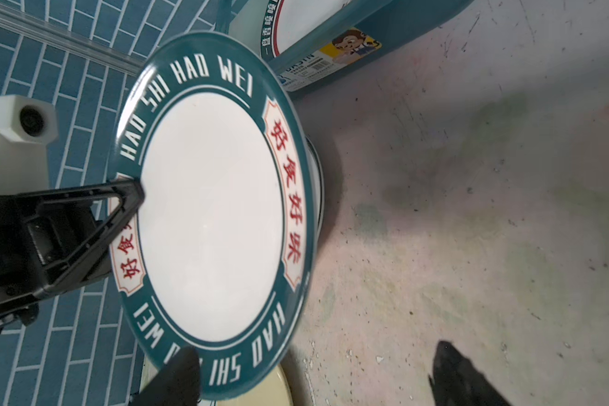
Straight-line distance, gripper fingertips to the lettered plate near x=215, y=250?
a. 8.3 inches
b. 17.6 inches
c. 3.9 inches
c
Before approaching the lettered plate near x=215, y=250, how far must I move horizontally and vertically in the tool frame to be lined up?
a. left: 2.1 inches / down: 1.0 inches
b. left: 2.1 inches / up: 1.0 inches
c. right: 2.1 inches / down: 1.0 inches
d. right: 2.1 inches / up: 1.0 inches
a
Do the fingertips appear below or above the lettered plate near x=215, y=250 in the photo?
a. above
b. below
b
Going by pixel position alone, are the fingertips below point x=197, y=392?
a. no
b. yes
a
